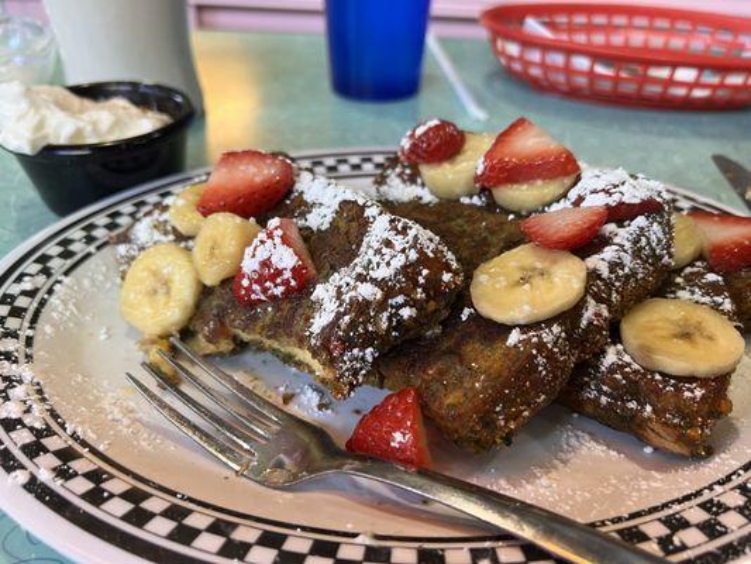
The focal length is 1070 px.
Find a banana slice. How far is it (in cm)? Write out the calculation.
Position in the image: (681, 339)
Opposite edges: (620, 325), (743, 353)
Size in the image = √((743 − 620)² + (353 − 325)²) = 126 px
Physical size ≈ 3.3 cm
Distance = focal length × physical size ÷ size in the image = 1070 × 3.3 ÷ 126 = 28.0 cm
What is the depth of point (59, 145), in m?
0.363
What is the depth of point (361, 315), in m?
0.273
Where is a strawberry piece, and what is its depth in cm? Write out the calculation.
Position in the image: (524, 157)
Opposite edges: (479, 162), (571, 152)
Size in the image = √((571 − 479)² + (162 − 152)²) = 93 px
Physical size ≈ 2.8 cm
Distance = focal length × physical size ÷ size in the image = 1070 × 2.8 ÷ 93 = 32.2 cm
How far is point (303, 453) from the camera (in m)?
0.266
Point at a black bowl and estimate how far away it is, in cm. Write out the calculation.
Position in the image: (112, 157)
Opposite edges: (37, 191), (192, 105)
Size in the image = √((192 − 37)² + (191 − 105)²) = 177 px
Physical size ≈ 6.3 cm
Distance = focal length × physical size ÷ size in the image = 1070 × 6.3 ÷ 177 = 38.1 cm
